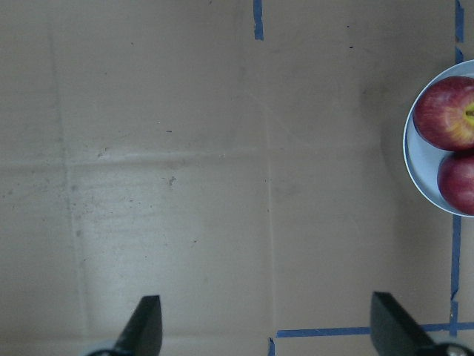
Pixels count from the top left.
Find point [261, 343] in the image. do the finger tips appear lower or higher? higher
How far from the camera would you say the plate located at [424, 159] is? 406 mm
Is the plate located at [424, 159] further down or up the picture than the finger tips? up
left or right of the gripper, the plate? right
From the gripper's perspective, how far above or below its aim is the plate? up: 58 mm
